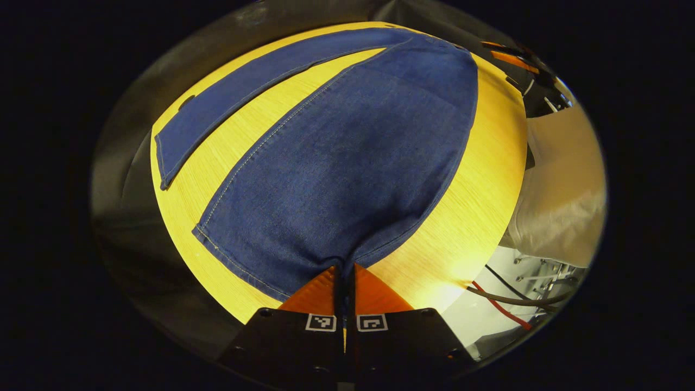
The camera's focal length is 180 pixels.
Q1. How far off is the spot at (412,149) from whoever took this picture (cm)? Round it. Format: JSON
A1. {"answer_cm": 15}

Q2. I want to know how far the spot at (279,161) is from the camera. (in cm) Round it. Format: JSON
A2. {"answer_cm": 15}

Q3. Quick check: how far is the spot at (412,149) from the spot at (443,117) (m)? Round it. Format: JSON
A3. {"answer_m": 0.08}

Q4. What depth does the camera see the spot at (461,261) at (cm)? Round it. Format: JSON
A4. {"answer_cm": 13}

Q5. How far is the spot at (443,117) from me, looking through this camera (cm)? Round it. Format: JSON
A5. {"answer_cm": 16}

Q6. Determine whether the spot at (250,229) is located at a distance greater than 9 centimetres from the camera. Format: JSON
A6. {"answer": true}

